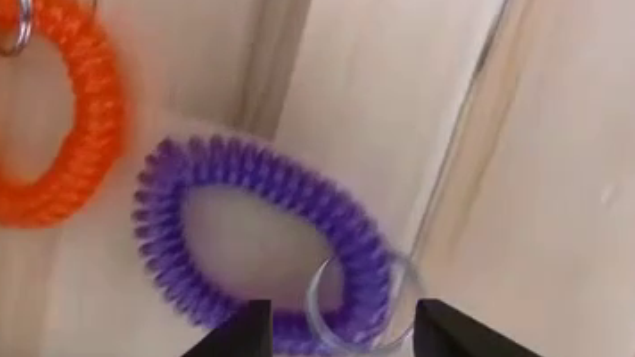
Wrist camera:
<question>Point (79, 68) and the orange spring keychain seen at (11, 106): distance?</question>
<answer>About 0.024 metres.</answer>
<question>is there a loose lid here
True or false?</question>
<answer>False.</answer>
